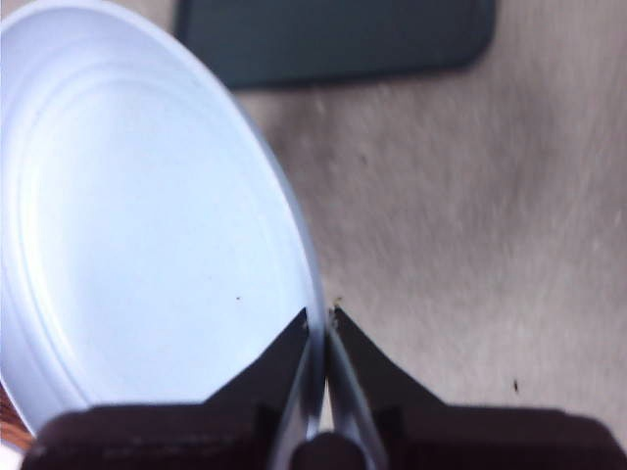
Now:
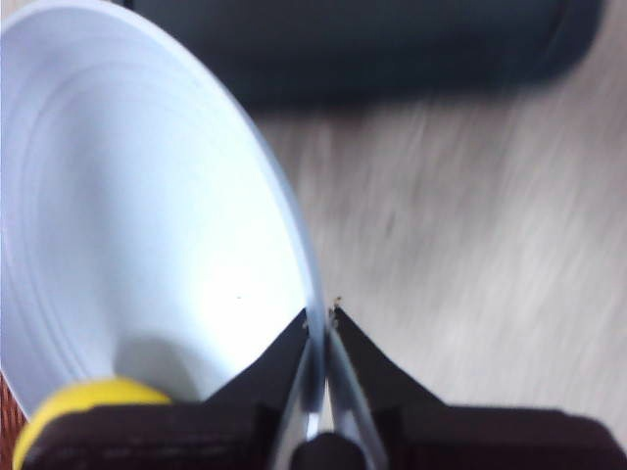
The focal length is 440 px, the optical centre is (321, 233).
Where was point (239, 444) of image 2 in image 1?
on the gripper
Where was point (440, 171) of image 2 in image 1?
[398, 123]
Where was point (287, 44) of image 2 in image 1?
[300, 44]
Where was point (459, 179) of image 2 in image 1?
[410, 128]
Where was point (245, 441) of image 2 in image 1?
on the gripper
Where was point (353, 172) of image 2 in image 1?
[338, 128]
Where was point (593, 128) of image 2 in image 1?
[492, 91]
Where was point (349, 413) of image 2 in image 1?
on the gripper
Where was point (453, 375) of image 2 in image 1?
[400, 268]
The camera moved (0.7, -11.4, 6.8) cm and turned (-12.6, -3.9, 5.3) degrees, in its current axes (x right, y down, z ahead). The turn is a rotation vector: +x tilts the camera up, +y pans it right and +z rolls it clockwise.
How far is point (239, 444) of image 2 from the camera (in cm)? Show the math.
Same point in image 1: it moves with the camera, so can't triangulate
Depth by eye ≈ 5.3 cm
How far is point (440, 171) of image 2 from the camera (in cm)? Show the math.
Same point in image 1: (398, 123)
Lens distortion: small
With the camera's turn undone = (398, 123) rotated by (12.6, 3.9, -5.3) degrees = (421, 1)
Parallax in y = 1 − 171 = -170 px
Pixels from centre = 1 − 233 = -232 px
Depth = (focal length × move down − pixels from centre × move ahead) ÷ parallax = (440 × (-11.4) − (-232) × 6.8) ÷ (-170) = (-5016 − (-1577.6)) ÷ (-170) = -3438.4 ÷ (-170) = 20.2 cm
